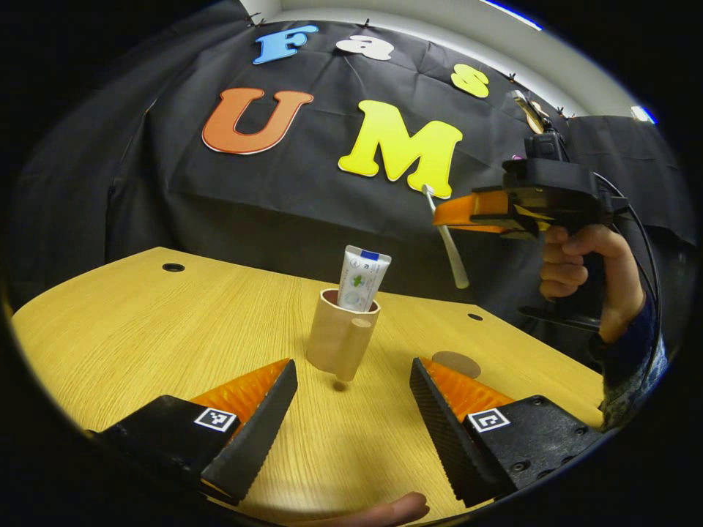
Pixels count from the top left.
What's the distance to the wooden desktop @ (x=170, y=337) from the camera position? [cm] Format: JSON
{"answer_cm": 19.9}
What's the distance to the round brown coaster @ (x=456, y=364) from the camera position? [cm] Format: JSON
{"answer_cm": 31.2}
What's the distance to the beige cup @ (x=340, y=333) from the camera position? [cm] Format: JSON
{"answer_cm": 24.5}
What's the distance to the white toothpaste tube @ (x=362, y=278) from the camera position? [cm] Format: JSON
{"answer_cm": 24.0}
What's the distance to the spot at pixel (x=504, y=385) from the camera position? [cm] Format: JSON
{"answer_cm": 25.9}
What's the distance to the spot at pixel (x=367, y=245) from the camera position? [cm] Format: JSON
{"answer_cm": 63.0}
